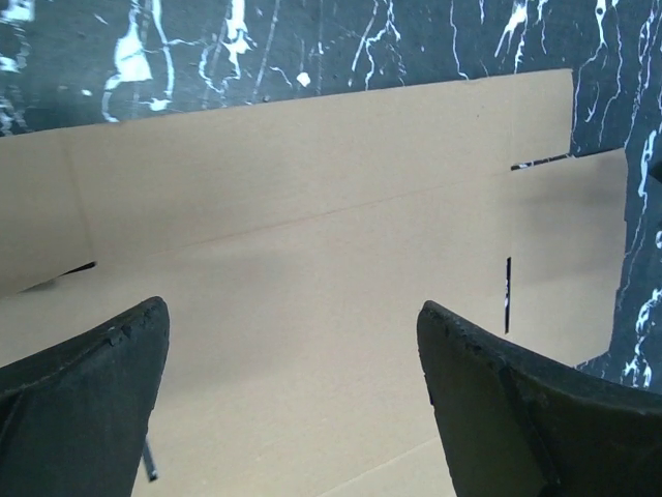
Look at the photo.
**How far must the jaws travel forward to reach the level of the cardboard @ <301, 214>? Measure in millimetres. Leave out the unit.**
83

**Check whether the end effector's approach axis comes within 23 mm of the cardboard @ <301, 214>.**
no

